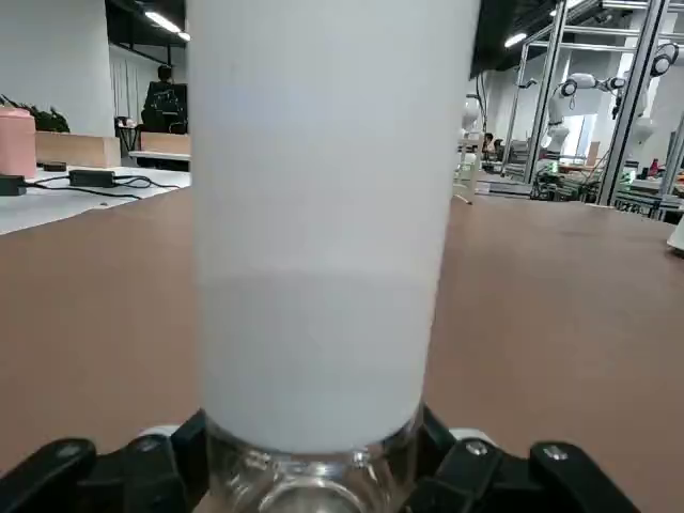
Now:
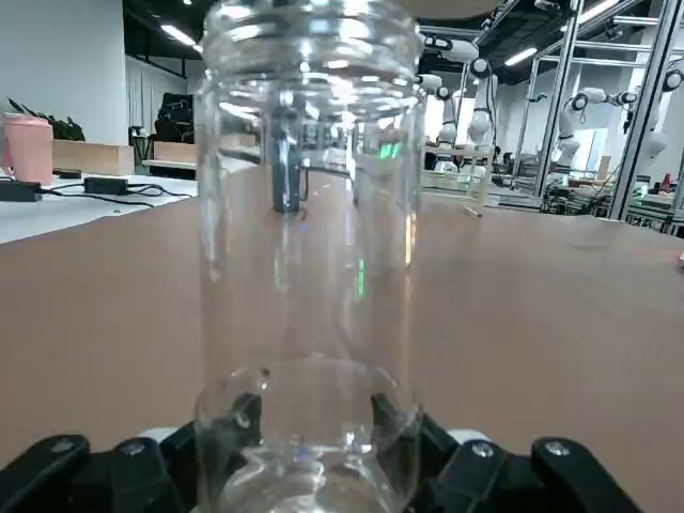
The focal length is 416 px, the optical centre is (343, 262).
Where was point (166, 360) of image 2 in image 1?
[155, 355]
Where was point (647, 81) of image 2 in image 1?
[635, 66]
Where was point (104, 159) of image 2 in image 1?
[89, 151]
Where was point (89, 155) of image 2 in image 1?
[73, 147]
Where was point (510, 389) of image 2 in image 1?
[500, 376]
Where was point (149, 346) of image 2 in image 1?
[138, 341]
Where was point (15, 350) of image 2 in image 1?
[0, 347]
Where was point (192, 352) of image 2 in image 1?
[182, 345]
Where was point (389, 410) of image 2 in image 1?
moved
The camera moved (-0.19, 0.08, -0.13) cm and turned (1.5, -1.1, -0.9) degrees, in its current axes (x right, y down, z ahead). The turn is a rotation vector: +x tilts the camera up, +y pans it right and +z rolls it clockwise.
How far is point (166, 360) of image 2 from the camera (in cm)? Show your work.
Match in image 1: (155, 355)
Lens distortion: small
With the camera's turn undone = (155, 355) rotated by (-1.5, 1.1, 0.9) degrees = (162, 363)
Parallax in x = 162 − 166 = -4 px, too small to triangulate
Estimated depth ≈ 25.5 cm
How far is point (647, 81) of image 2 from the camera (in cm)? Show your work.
Match in image 1: (635, 66)
Lens distortion: small
With the camera's turn undone = (635, 66) rotated by (-1.5, 1.1, 0.9) degrees = (647, 81)
Parallax in x = 647 − 647 = 0 px, too small to triangulate
Estimated depth ≈ 121.8 cm
